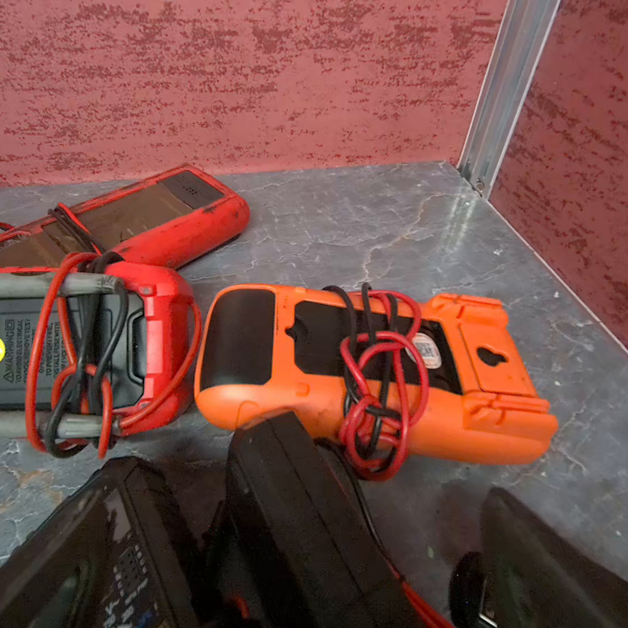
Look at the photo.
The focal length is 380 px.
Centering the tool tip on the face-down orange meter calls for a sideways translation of 10 millimetres left.
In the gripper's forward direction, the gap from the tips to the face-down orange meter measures 79 millimetres.
